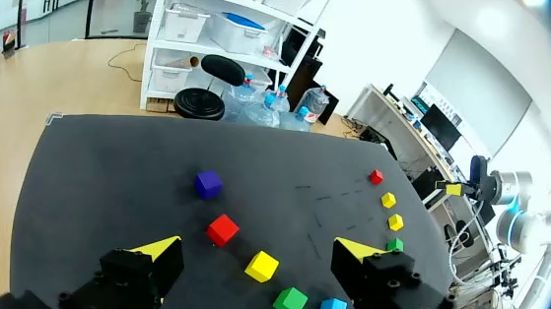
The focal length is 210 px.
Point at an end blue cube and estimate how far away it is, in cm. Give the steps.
Pixel: (209, 184)
Edges: (202, 172), (214, 196)
Size in the image = √((214 − 202)² + (196 − 172)²) = 27 px
Physical size ≈ 4.1 cm
Distance = focal length × physical size ÷ size in the image = 210 × 4.1 ÷ 27 = 31.9 cm
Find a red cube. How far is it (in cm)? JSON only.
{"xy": [222, 229], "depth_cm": 26.1}
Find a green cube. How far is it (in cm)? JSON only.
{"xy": [290, 302], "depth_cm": 22.3}
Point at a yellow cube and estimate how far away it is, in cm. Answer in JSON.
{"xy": [261, 269], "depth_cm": 24.4}
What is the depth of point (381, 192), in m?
0.555
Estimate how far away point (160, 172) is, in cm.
31.1
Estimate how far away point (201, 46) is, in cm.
119.0
